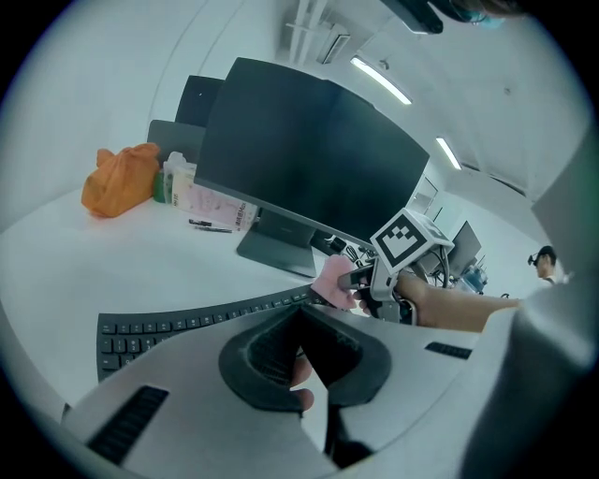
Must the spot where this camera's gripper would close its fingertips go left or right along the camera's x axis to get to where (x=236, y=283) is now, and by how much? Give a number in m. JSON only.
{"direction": "left", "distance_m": 0.128}

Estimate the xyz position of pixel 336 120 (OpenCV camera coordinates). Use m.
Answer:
(0.081, -0.247, 0.243)

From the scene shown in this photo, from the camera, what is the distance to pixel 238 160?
0.901 feet

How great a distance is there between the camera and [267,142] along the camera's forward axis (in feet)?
0.859

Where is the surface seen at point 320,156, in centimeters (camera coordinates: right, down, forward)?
(4.8, -17.4, 27.9)

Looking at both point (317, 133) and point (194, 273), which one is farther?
point (317, 133)

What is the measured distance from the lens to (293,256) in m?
0.394

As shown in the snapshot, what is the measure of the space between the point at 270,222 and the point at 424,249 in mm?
371

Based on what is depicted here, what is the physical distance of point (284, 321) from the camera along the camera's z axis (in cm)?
8.4

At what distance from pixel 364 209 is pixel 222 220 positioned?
40.1cm

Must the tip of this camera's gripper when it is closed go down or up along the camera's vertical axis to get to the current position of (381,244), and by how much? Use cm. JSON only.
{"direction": "up", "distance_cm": 4.4}

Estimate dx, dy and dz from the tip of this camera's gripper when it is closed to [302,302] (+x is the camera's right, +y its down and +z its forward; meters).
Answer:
(0.001, 0.068, 0.139)

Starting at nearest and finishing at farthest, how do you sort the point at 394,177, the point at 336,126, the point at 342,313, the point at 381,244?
1. the point at 342,313
2. the point at 381,244
3. the point at 336,126
4. the point at 394,177

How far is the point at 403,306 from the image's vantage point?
14.7cm

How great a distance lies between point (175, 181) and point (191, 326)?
0.400 meters

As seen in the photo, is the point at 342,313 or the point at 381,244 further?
the point at 381,244

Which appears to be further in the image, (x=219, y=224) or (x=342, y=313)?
(x=219, y=224)

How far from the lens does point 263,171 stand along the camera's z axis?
0.949 ft

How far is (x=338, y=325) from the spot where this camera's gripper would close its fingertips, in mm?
40

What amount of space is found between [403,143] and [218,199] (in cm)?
51.1

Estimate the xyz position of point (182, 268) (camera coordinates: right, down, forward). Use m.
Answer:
(-0.219, 0.058, 0.220)

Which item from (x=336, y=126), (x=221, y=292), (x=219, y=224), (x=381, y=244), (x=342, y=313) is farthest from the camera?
(x=219, y=224)

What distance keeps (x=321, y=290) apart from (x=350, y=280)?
0.065 meters

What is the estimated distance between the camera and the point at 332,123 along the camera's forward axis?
0.811 feet

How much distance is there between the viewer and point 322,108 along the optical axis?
0.761 ft

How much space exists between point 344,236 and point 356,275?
16.4cm

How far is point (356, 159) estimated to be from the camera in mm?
282
